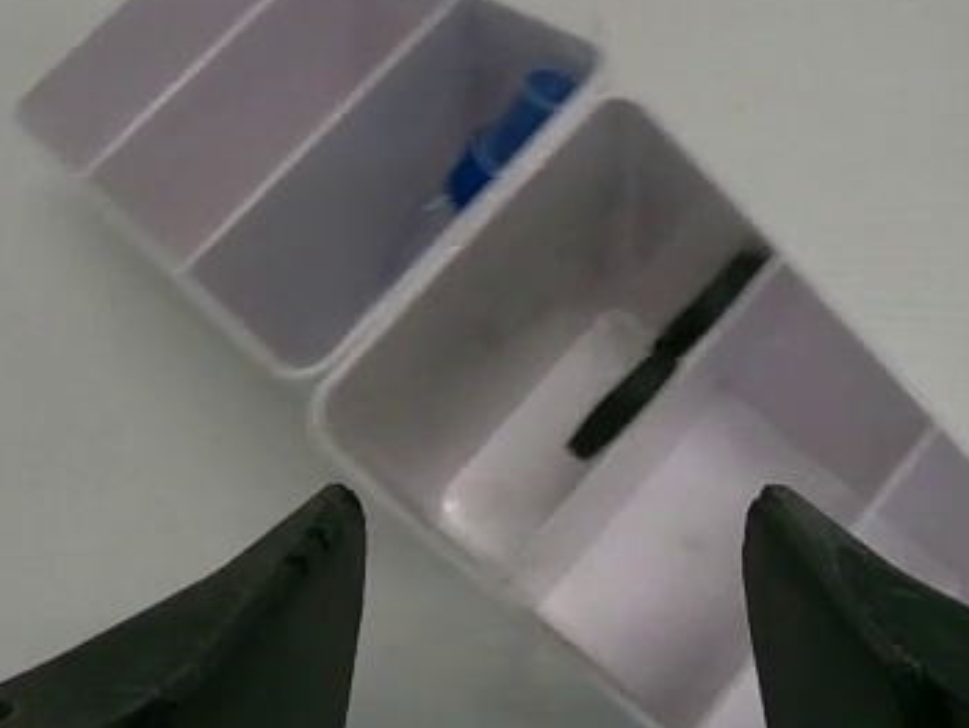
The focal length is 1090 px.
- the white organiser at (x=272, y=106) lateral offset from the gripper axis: left: 8.1 cm
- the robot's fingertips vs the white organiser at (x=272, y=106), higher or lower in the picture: lower
